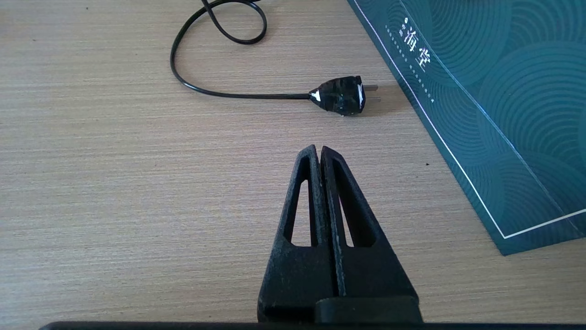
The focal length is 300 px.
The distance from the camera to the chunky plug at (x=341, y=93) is 9.0 inches.
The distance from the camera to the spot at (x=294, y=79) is 10.1 inches.
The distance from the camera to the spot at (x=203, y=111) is 9.5 inches.
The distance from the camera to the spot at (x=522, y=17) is 5.7 inches.
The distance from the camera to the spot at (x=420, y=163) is 9.2 inches.
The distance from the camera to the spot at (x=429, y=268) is 7.9 inches.
